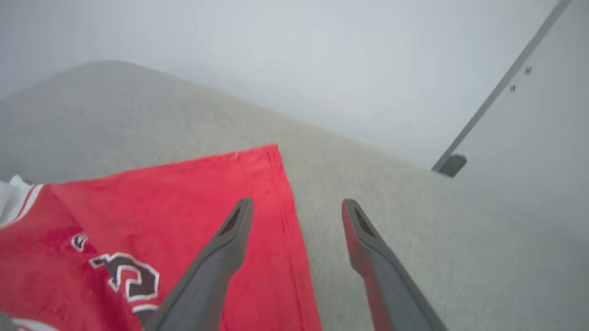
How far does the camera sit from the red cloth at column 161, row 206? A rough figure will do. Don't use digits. twenty-six centimetres
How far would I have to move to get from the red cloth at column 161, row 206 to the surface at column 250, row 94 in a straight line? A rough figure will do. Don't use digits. forty-eight centimetres
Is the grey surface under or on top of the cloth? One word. Under
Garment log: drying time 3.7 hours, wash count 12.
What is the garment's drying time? 3.7 hours
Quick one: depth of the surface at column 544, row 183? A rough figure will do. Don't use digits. fifty-one centimetres
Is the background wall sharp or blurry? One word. Blurry
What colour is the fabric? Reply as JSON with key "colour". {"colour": "red"}
